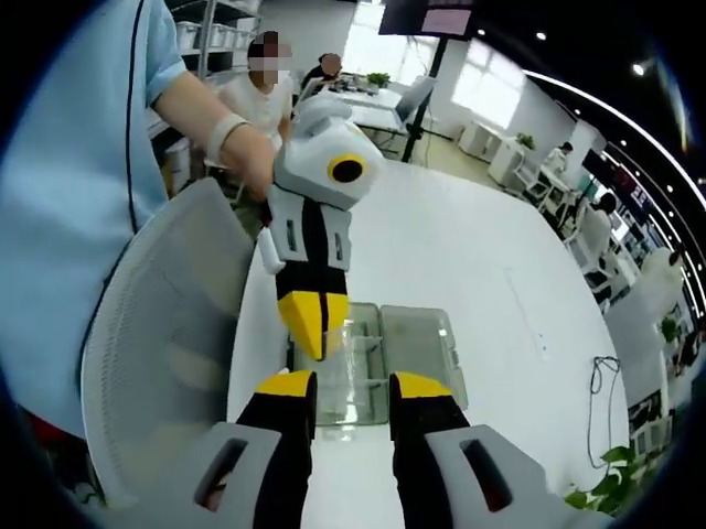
Please tell me the depth of the surface at 489,133 as seen from the camera. (Unit: inches)
132.6 inches
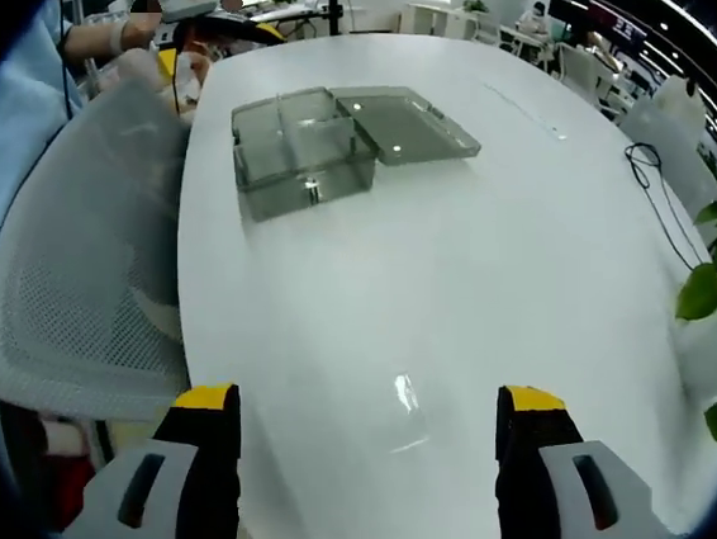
Please tell me the depth of the surface at 463,490 as seen from the camera. (Unit: inches)
4.7 inches
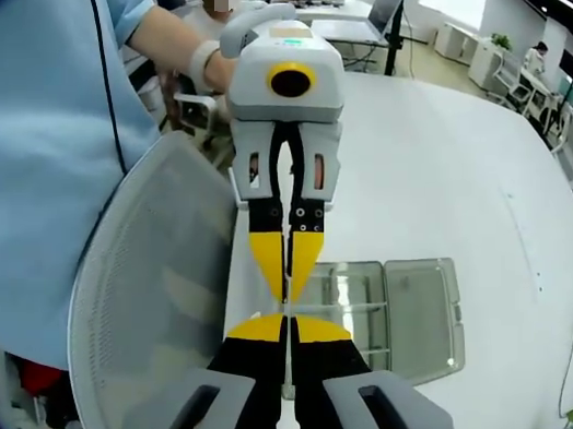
Please tell me the depth of the surface at 161,85 as seen from the camera. (Unit: inches)
40.1 inches
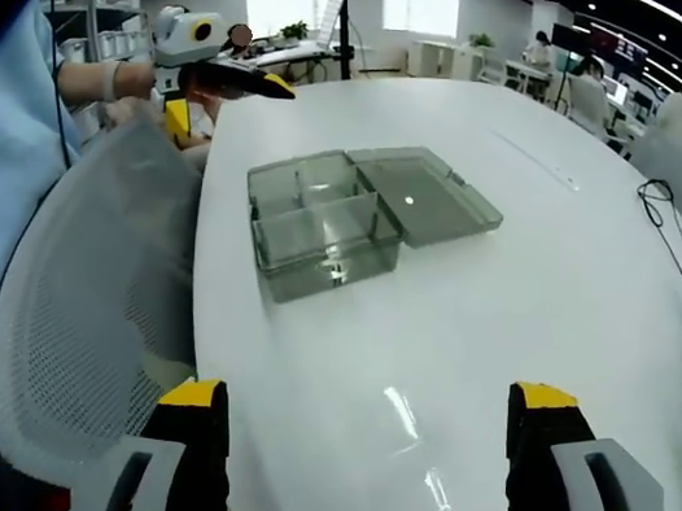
Please tell me the depth of the surface at 542,186 as seen from the camera. (Unit: inches)
13.7 inches
